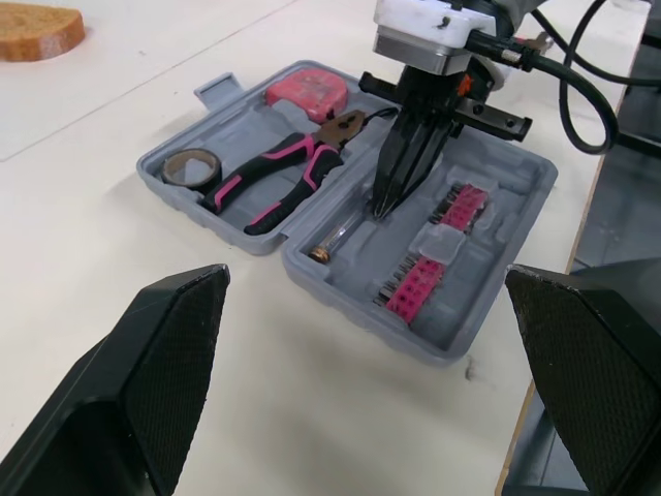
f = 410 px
[request] How much farther off is the spot at [440, 186] than the spot at [193, 314]? Give it in millimetres. Answer in JSON.
[reply] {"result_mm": 222}
[request] Determine whether the spot at [186, 162] is located at a distance greater than 400 mm from the camera. Answer in JSON.
[reply] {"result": false}
[request] How far away does the spot at [406, 42] sit from the point where this was shot? Give it in millimetres. Answer in JSON.
[reply] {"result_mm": 199}
[request] How much farther than the spot at [219, 293] is the spot at [301, 341] from the camera? Give it in millimetres. Answer in JSON.
[reply] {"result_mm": 131}
[request] What's the distance between the spot at [219, 293] and the spot at [193, 314]? Give it in millimetres. Answer in JSON.
[reply] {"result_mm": 16}
[request] Looking at this photo, what's the depth of the spot at [502, 148]? Give it in millimetres. Answer in JSON.
[reply] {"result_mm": 323}
[request] Distance from the spot at [502, 148] to the spot at [186, 162]? Give it in millimetres. Answer in JSON.
[reply] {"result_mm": 244}
[request] how far apart the spot at [301, 341] and the spot at [406, 42]
Give it in millimetres. Answer in JSON.
[reply] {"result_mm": 164}
